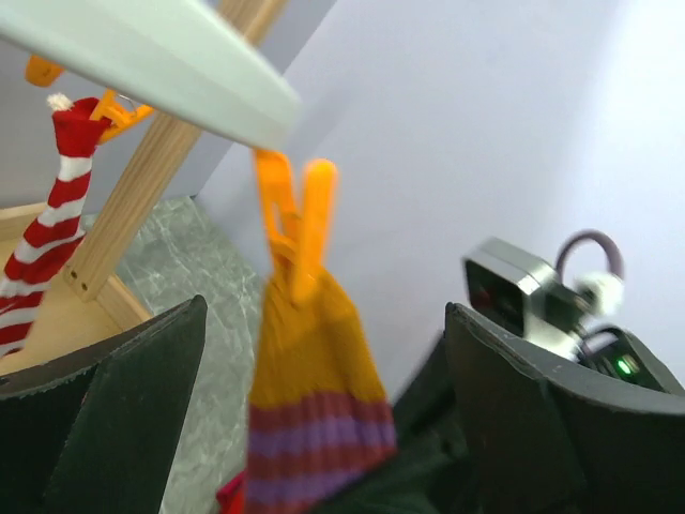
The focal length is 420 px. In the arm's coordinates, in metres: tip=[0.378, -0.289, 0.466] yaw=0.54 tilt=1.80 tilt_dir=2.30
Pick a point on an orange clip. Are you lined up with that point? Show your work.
Orange clip: pixel (298, 246)
Where the gripper would land if it went straight down: (269, 362)
Gap right in the picture ≈ -0.016 m, after correcting for the viewing angle (in raw pixels, the point is right of the landing spot)
Gap up in the picture ≈ 0.019 m
Picture right, in the arm's axes = (cos(yaw), sin(yaw)) = (cos(0.54), sin(0.54)) = (0.858, 0.514)
Picture up, in the arm's axes = (-sin(yaw), cos(yaw)) = (-0.514, 0.858)
Move = gap right × picture right + gap up × picture up = -0.016 × (0.858, 0.514) + 0.019 × (-0.514, 0.858) = (-0.023, 0.008) m
Goal = tip + move = (0.378, -0.289) + (-0.023, 0.008) = (0.355, -0.281) m
Distance to move = √((-0.023)² + 0.008²) = 0.024 m
Lined up (within 0.02 m)? 0.024 ≥ 0.02, so no
